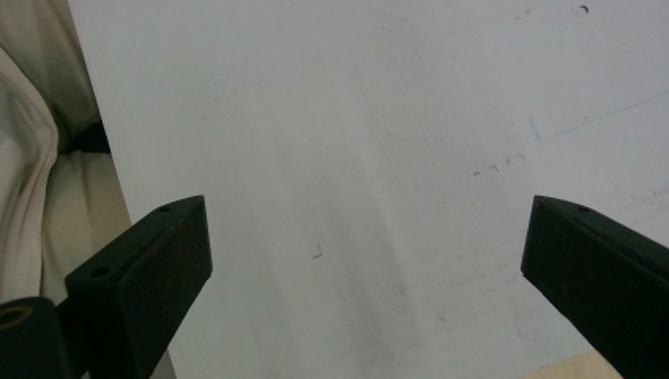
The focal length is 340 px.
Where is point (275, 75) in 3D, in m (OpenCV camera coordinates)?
(-0.035, -0.070, 0.209)

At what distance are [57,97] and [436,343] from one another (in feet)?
1.49

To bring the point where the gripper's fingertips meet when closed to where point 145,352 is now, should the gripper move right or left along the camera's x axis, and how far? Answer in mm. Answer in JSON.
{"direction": "left", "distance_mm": 45}

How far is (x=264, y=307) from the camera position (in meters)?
0.19

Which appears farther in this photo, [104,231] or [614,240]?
[104,231]

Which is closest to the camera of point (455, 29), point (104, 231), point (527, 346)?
point (527, 346)

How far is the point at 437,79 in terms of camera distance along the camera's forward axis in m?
0.21

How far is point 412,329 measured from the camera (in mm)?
189

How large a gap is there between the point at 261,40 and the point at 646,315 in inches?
8.46

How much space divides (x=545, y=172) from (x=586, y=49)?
0.265ft

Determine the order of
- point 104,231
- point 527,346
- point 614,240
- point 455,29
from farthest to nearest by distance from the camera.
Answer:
point 104,231, point 455,29, point 527,346, point 614,240

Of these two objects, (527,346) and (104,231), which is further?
(104,231)

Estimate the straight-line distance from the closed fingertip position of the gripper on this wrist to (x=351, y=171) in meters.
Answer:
0.09

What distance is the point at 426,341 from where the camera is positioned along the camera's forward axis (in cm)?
18.8

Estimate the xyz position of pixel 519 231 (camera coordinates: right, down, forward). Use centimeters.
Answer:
(10.7, 2.4, 19.5)

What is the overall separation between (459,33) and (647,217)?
0.499ft

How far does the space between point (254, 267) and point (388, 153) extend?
0.10 metres

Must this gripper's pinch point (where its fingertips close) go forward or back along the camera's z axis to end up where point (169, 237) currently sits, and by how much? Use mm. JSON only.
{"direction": "back", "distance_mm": 38}

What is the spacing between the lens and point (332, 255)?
0.20m

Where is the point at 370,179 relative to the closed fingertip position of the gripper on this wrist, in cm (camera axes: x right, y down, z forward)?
(1.3, -1.4, 8.8)

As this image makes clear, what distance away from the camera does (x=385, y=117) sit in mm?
205

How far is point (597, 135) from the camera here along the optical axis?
20.1 centimetres

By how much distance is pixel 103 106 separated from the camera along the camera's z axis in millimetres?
212

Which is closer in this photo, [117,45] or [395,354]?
[395,354]

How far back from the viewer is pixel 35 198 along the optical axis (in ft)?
1.02

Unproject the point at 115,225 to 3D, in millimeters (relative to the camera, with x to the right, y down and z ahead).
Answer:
(-212, 35, 333)

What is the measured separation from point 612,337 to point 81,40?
293 mm
